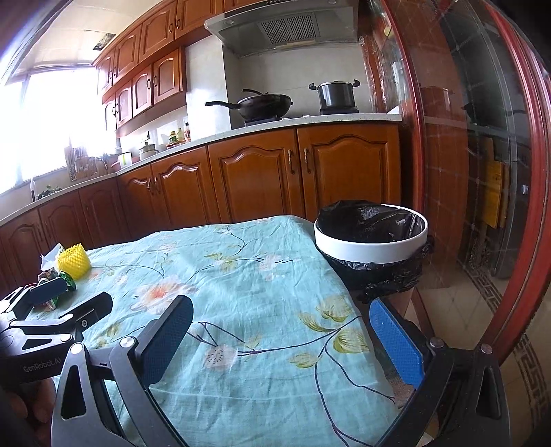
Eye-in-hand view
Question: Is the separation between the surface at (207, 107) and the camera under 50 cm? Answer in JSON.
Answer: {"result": false}

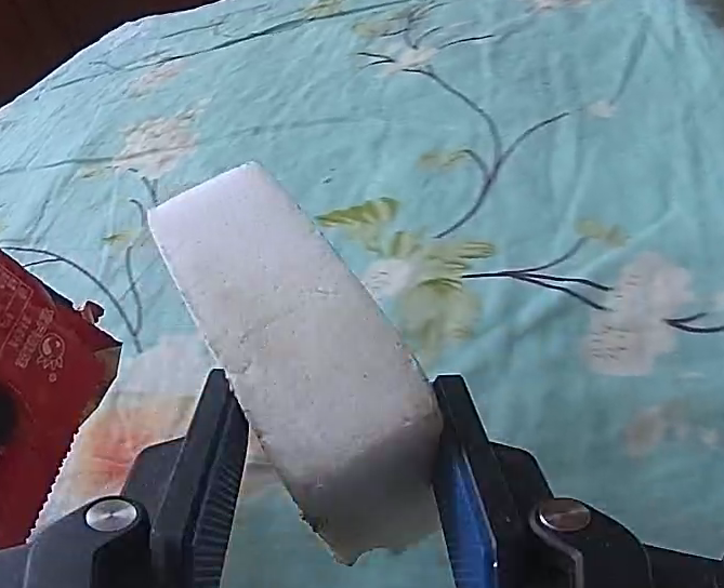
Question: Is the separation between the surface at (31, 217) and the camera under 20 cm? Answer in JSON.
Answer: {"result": false}

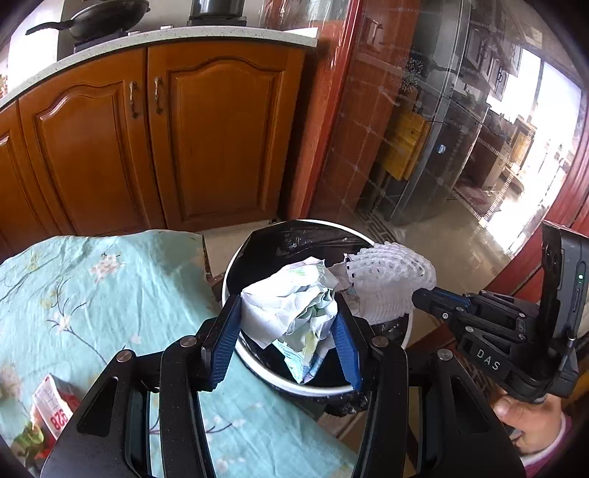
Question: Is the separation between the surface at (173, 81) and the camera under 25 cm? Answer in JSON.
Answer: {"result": false}

